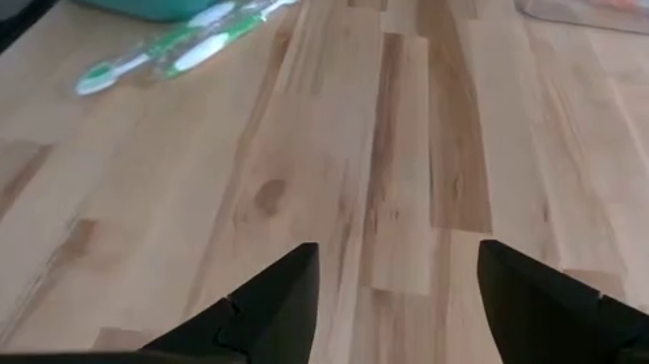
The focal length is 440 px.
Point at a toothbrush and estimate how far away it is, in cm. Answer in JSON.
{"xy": [105, 74], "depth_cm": 34.4}
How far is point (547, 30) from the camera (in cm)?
47.2
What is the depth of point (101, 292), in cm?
24.1
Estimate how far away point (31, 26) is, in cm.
38.8
